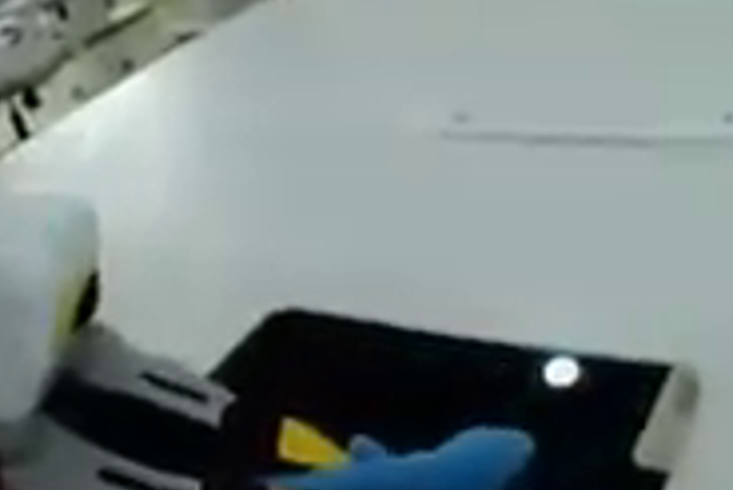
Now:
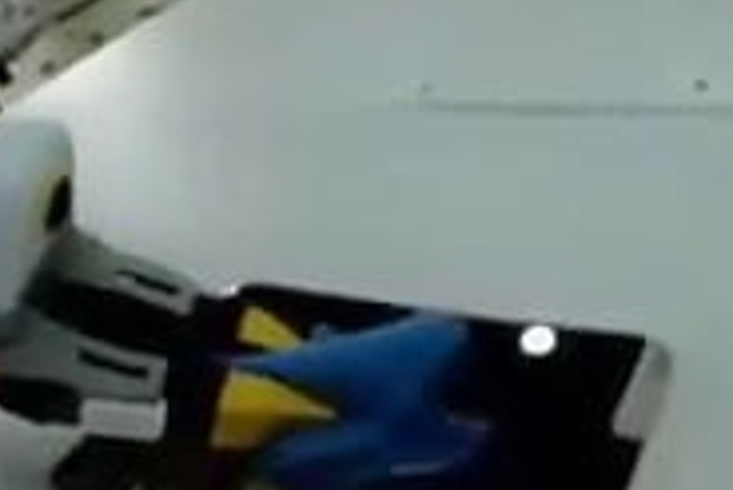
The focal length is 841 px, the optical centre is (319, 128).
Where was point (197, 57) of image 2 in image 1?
[227, 90]
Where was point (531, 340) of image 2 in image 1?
[554, 372]
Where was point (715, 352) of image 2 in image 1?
out of view
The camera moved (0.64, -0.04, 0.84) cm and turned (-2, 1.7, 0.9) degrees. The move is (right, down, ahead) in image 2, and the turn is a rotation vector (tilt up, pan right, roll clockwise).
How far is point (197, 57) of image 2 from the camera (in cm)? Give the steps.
Match in image 1: (227, 90)
Lens distortion: small
With the camera's turn undone = (227, 90) rotated by (2, -1.7, -0.9) degrees = (201, 62)
Parallax in y = 62 - 57 = 5 px, too small to triangulate
Estimated depth: about 83.8 cm
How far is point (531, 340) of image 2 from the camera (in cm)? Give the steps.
Match in image 1: (554, 372)
Lens distortion: too large to triangulate
Estimated depth: about 33.8 cm
